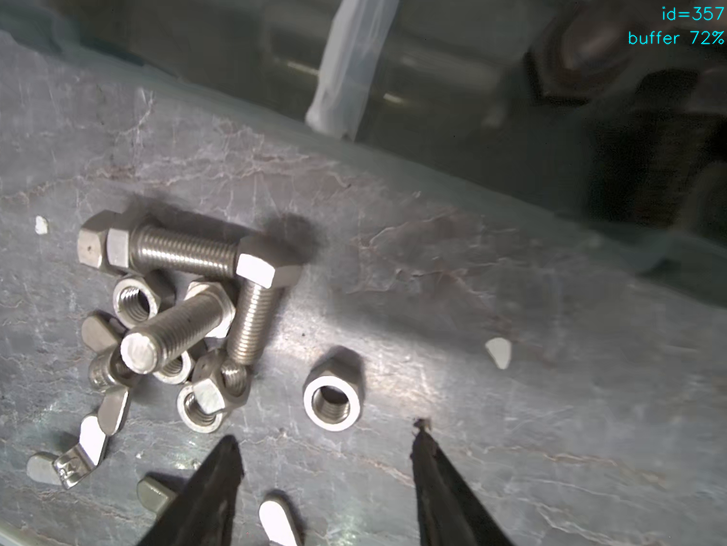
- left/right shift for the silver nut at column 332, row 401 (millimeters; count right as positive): +6
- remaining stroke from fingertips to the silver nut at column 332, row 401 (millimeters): 46
